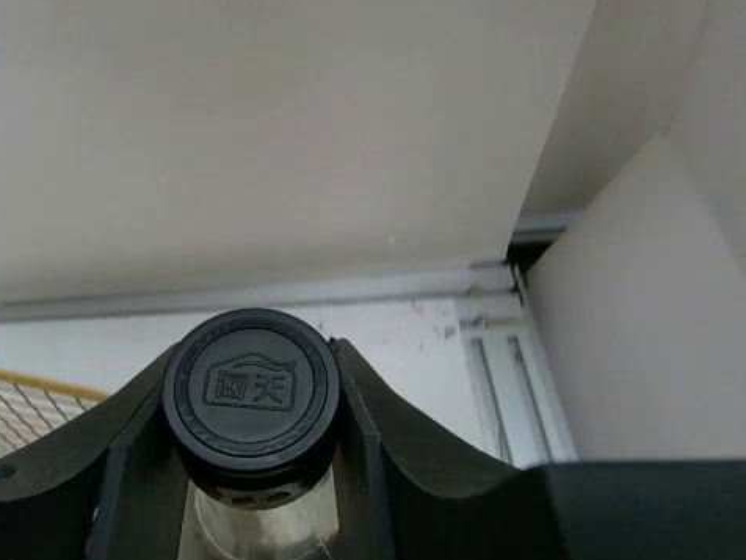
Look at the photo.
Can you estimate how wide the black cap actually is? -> 2.9 centimeters
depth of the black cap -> 10.9 centimeters
